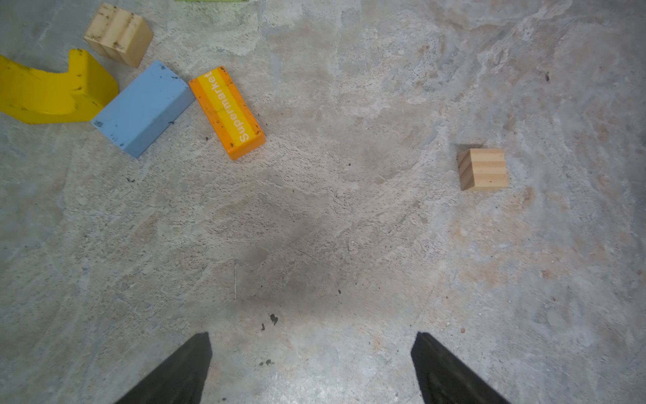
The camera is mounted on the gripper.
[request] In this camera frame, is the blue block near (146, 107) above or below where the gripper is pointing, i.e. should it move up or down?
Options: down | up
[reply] up
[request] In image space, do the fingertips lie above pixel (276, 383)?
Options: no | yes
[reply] yes
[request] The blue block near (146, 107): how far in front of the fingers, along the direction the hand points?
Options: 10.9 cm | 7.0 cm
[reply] 10.9 cm
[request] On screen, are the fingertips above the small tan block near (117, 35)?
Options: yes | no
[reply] no
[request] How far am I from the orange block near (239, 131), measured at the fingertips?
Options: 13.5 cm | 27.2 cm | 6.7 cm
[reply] 13.5 cm
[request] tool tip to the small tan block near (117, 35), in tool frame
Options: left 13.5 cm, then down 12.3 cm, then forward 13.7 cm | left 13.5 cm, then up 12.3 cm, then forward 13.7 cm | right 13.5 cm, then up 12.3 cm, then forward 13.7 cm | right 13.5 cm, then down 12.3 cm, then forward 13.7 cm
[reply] left 13.5 cm, then up 12.3 cm, then forward 13.7 cm
